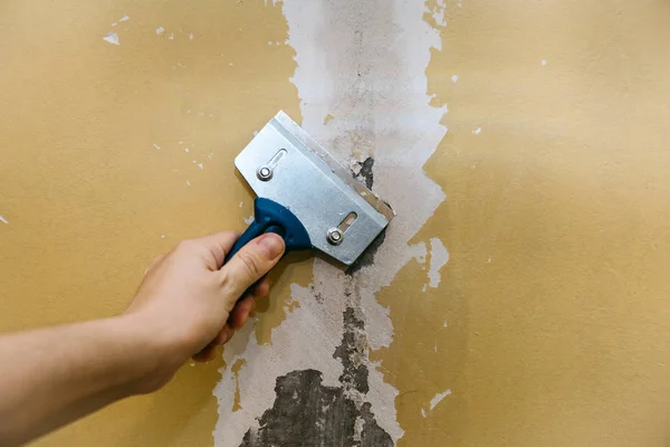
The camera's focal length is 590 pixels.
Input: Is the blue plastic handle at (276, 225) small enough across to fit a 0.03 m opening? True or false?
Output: False
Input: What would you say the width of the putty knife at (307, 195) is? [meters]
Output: Around 0.146 m across.
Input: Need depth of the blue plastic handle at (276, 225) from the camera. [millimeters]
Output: The camera is 553 mm from the blue plastic handle at (276, 225).
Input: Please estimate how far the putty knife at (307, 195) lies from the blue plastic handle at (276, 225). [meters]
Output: 0.041 m or so.
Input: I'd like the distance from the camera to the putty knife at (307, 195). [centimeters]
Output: Around 55.9 cm.
